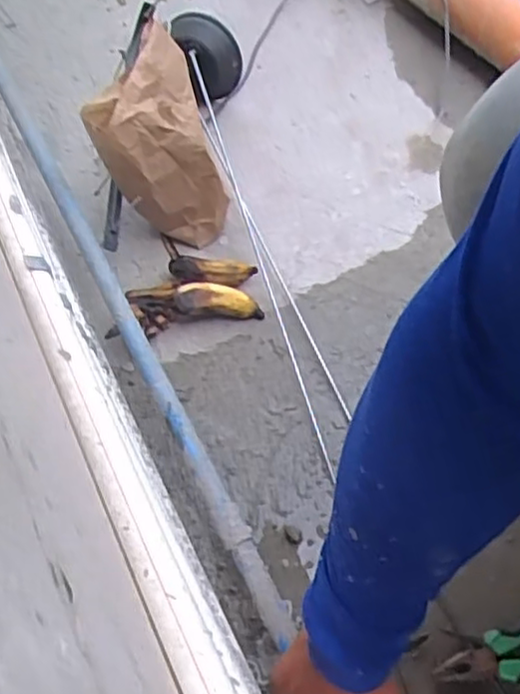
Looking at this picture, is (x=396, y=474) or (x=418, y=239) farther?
(x=418, y=239)

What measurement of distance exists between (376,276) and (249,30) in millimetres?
469

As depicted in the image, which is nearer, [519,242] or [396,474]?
[519,242]

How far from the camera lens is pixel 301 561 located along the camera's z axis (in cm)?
64.0

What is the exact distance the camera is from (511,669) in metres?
0.573

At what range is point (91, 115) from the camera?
2.080ft

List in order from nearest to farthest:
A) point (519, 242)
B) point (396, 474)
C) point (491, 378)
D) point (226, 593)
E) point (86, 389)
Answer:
point (519, 242), point (491, 378), point (396, 474), point (86, 389), point (226, 593)

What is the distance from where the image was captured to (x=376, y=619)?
40.5cm

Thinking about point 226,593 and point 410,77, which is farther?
point 410,77

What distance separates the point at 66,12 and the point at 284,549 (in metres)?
0.774

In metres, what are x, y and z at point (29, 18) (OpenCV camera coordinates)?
(-0.320, -0.456, 0.952)

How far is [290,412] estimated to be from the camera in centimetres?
71.1

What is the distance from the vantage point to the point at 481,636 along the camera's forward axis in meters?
0.597

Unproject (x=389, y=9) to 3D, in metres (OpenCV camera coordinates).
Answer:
(0.191, -0.496, 1.007)

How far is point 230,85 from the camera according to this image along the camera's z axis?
2.936 ft

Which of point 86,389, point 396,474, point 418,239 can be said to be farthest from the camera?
point 418,239

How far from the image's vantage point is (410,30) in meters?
0.986

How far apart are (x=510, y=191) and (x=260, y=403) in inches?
18.78

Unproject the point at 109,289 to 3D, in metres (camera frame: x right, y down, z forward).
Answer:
(-0.146, -0.056, 0.667)

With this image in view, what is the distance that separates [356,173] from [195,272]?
0.258 metres

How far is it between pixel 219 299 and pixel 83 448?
0.339 meters

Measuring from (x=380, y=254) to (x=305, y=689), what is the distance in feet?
1.616

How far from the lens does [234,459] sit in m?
0.694
